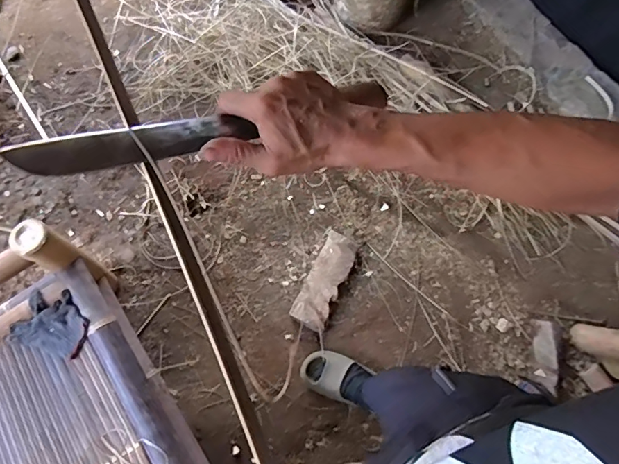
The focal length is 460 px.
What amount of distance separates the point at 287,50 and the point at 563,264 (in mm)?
1087

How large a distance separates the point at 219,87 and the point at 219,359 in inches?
35.76

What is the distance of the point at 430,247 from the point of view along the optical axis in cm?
148.4

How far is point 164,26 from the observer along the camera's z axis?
156.1cm

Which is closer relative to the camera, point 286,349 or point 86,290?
point 86,290

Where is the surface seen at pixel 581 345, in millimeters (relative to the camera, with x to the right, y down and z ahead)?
(729, 298, 1388)

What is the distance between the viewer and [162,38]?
5.134ft

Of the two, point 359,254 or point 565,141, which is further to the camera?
point 359,254

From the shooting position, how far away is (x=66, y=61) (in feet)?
5.119

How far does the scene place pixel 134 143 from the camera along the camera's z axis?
1.152 feet

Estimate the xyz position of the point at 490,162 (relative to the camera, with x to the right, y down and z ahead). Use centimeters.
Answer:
(13.8, -5.5, 36.9)

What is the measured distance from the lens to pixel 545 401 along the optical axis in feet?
1.563

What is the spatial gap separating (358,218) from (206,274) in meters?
0.514

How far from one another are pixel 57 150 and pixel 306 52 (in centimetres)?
135.6

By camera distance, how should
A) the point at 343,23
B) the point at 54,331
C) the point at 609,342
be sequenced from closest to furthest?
the point at 54,331
the point at 609,342
the point at 343,23

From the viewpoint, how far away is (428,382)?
0.605 m

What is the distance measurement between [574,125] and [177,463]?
0.928 meters

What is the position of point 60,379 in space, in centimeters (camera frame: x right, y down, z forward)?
(-54.2, 31.8, 98.3)

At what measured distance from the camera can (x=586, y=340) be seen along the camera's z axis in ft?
4.491

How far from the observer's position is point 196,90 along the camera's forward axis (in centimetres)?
156.2

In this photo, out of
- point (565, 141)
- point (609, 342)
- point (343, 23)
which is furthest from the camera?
point (343, 23)

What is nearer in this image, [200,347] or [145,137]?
[145,137]

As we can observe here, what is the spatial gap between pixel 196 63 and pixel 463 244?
1.083m
